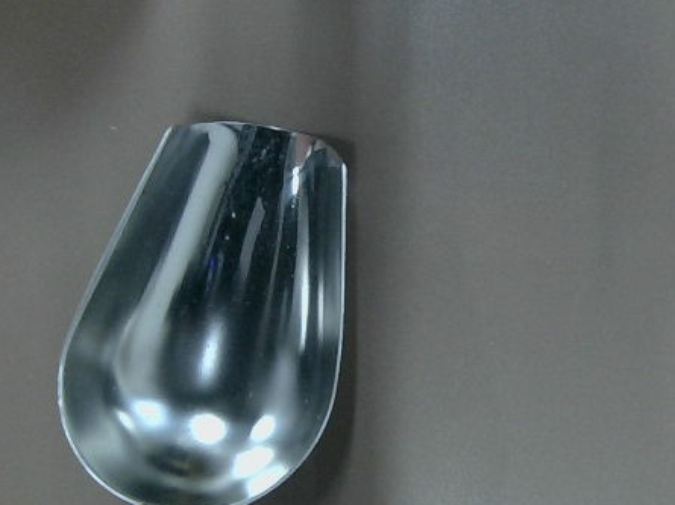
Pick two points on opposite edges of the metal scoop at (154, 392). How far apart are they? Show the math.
True size ≈ 9.4 cm
Edges: (57, 380), (330, 415)
Size in the image = sqrt((330 - 57)^2 + (415 - 380)^2) = 275 px
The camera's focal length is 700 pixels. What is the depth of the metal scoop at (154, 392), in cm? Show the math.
Depth = focal length * true size / size in the image = 700 * 9.4 / 275 = 23.9 cm
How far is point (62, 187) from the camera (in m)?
0.281
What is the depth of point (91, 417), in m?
0.242
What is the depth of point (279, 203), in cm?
25.7
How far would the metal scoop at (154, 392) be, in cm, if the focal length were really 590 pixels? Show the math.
Depth = focal length * true size / size in the image = 590 * 9.4 / 275 = 20.2 cm
